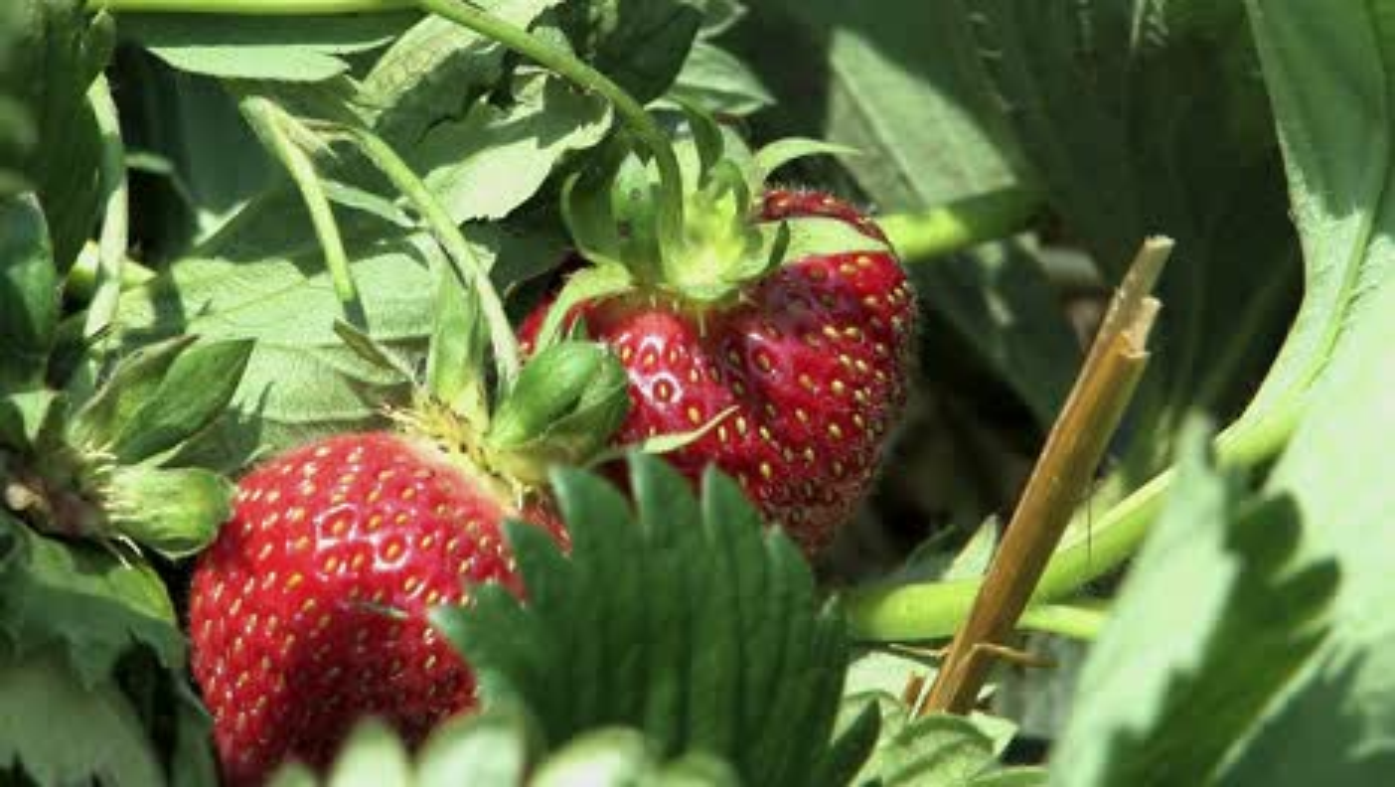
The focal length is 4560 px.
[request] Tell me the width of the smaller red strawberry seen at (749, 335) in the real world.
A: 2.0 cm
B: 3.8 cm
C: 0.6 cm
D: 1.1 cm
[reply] B
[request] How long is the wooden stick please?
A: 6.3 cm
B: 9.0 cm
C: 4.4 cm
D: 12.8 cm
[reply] C
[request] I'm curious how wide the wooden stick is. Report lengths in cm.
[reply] 0.5 cm.
